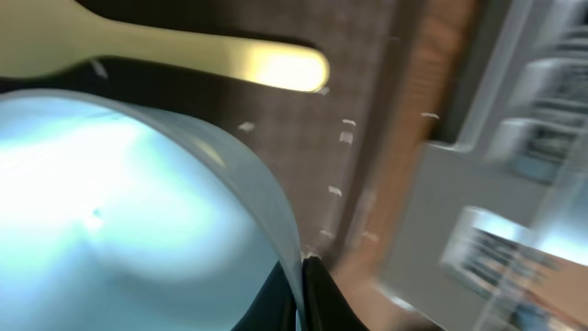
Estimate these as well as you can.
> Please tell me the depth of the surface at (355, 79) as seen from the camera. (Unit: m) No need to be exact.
About 0.19m
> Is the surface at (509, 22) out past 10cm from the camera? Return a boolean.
True
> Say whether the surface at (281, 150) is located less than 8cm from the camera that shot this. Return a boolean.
False
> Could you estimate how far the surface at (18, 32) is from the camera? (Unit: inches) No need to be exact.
About 4in
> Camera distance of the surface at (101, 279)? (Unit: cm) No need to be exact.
About 13cm
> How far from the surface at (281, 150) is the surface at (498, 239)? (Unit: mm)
About 176mm
